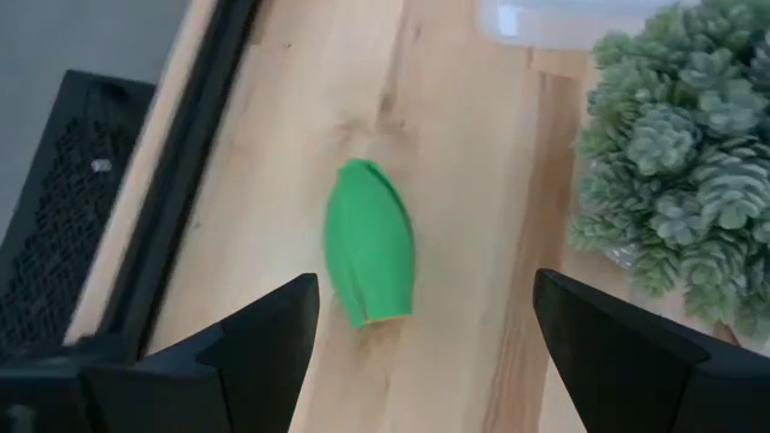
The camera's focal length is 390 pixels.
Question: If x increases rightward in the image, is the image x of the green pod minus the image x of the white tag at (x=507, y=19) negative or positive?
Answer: Negative.

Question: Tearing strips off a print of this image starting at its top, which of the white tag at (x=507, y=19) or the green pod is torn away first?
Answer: The white tag.

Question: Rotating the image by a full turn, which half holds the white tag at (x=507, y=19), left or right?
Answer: Right.

